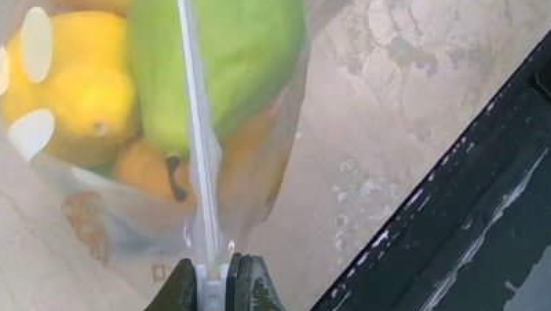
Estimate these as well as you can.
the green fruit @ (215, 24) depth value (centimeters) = 20.9
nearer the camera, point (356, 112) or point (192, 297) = point (192, 297)
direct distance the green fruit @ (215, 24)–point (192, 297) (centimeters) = 12.2
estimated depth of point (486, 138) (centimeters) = 50.8
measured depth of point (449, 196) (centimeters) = 48.5
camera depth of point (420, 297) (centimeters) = 45.3
